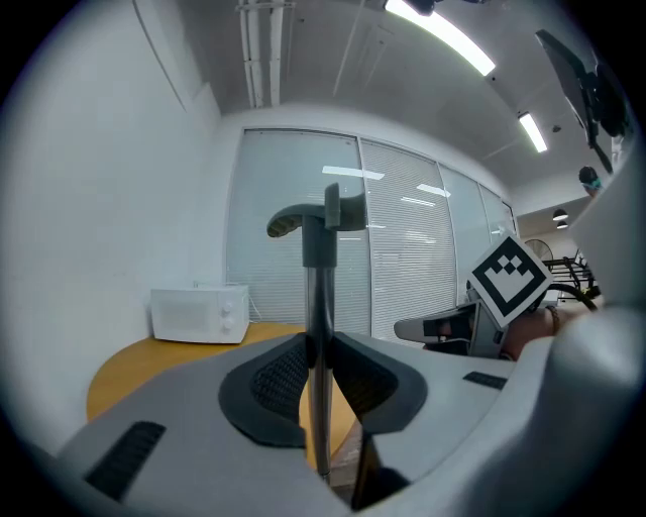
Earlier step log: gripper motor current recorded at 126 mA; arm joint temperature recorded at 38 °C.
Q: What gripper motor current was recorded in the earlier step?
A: 126 mA.
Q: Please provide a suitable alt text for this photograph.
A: A fisheye view from a gripper shows a room with a white appliance on a wooden table, glass partitions with blinds, and a black-and-white square marker.
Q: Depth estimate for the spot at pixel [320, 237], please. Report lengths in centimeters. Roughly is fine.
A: 9 cm
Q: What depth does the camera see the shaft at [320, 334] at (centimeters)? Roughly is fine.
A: 10 cm
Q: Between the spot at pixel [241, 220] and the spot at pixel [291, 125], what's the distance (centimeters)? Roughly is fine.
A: 99 cm
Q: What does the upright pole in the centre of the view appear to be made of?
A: Shiny metal.
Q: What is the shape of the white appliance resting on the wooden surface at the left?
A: It is rectangular and box-like.
